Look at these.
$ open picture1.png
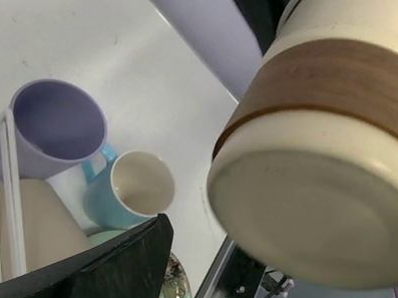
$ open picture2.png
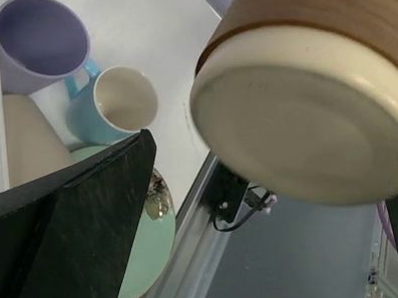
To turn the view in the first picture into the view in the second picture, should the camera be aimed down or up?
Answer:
Down.
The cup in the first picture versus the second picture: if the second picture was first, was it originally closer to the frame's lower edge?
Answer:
No.
